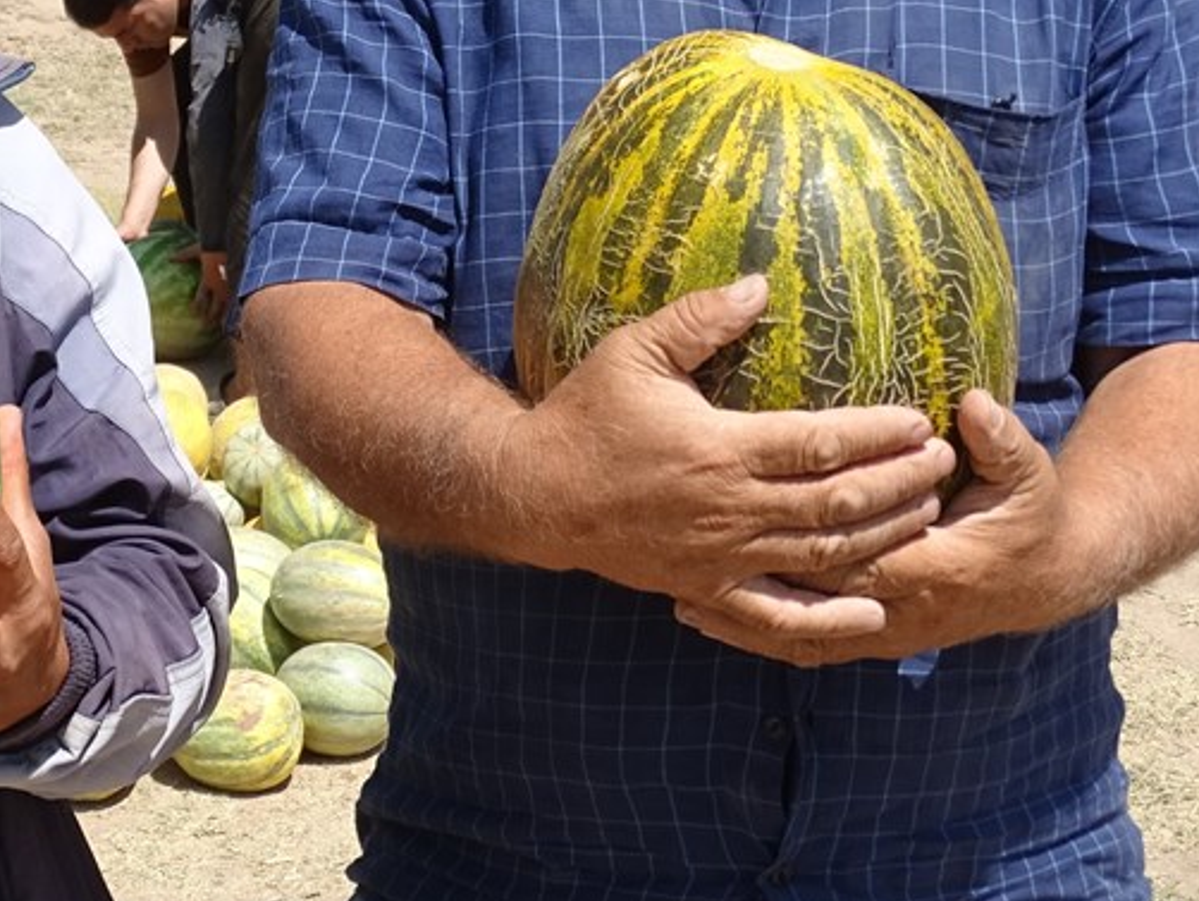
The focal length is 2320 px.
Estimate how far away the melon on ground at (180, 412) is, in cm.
612.9
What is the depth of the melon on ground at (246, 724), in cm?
487.1
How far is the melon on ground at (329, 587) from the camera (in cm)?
532.8
